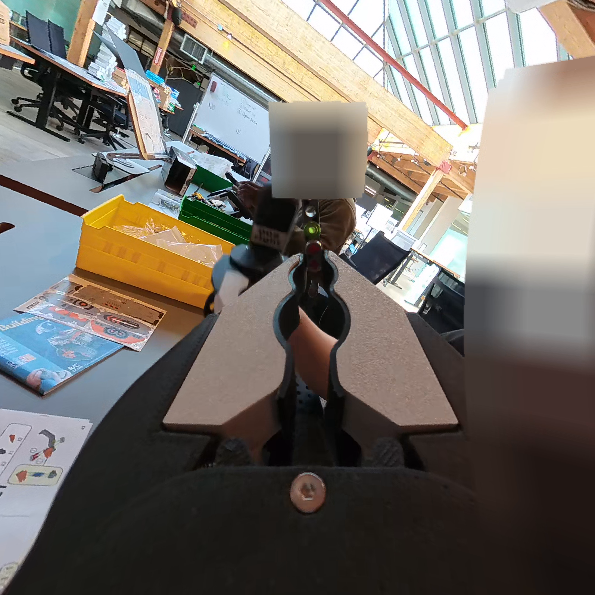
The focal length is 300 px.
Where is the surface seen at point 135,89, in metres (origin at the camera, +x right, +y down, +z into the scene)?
(-0.624, -0.823, 1.183)

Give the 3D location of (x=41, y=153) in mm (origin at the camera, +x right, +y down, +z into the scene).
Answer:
(-2334, -1343, 2882)

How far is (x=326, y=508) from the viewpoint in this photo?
50 millimetres

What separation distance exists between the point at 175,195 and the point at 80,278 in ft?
2.930

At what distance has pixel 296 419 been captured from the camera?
49.1 centimetres

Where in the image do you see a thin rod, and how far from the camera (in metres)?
(312, 234), 0.134 metres

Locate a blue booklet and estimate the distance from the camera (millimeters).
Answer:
[36, 351], 397 millimeters

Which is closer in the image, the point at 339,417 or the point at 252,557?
the point at 252,557

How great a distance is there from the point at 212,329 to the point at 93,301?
528 millimetres

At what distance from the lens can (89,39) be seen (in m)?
4.935

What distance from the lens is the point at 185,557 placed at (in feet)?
0.153

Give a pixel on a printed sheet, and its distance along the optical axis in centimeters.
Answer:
(90, 308), 50.5 centimeters

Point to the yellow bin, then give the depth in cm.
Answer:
(145, 265), 59.3 cm

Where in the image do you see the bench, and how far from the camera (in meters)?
[28, 258], 0.538 meters

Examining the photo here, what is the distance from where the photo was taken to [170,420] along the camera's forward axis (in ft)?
0.226

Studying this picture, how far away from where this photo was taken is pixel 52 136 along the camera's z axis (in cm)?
348.5

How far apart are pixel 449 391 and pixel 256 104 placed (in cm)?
420.8

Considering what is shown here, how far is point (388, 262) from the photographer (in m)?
1.405

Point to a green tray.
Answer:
(210, 215)

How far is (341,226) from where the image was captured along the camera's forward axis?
87.0 centimetres

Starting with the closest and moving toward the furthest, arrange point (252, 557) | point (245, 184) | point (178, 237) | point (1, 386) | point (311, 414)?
point (252, 557) < point (1, 386) < point (311, 414) < point (178, 237) < point (245, 184)

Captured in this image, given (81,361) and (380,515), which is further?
(81,361)

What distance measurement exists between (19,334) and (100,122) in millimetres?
5615
